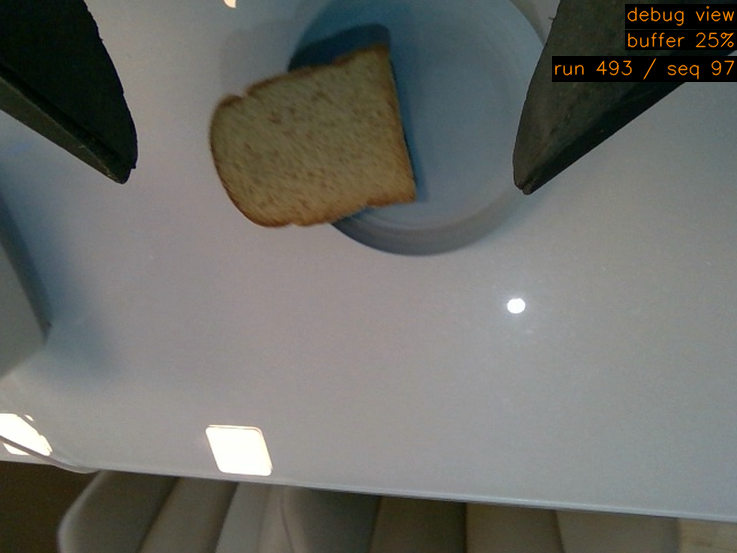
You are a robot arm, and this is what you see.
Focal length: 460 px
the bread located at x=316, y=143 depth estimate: 32 cm
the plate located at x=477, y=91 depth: 32 cm
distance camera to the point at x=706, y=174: 33 cm
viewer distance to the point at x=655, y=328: 40 cm
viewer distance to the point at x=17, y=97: 7 cm
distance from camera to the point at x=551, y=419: 48 cm
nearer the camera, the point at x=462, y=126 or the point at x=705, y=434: the point at x=462, y=126
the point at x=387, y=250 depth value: 39 cm
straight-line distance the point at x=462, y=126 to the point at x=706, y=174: 18 cm
